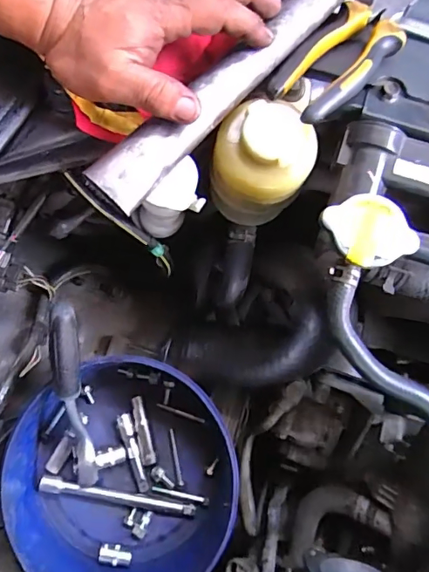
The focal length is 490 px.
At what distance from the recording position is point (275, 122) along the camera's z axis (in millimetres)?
329

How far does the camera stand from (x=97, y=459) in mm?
472

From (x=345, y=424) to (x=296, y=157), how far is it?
0.33 meters

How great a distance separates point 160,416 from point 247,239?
0.20m

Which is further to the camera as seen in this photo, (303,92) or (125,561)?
(125,561)

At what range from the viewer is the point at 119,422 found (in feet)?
1.58

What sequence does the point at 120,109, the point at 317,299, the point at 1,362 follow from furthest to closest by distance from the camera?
the point at 1,362 > the point at 317,299 > the point at 120,109

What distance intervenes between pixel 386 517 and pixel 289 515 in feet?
0.46

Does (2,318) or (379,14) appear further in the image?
(2,318)

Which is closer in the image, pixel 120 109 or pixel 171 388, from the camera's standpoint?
pixel 120 109

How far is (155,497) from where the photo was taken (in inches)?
19.01

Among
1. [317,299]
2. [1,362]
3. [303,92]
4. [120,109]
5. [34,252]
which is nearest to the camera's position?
[120,109]

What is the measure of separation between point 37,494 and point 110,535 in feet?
0.26

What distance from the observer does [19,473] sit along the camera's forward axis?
44.6cm

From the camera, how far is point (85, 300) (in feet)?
1.76

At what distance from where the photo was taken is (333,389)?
1.758 feet

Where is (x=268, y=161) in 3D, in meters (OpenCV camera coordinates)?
(0.037, -0.085, 0.328)

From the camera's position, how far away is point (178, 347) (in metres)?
0.48

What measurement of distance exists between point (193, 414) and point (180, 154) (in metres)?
0.28

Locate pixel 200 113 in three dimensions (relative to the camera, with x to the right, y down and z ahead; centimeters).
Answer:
(-0.9, -11.0, 30.0)

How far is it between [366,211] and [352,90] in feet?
0.33

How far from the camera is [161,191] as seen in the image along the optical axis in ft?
1.04

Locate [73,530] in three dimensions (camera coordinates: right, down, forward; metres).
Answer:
(-0.136, 0.232, 0.481)
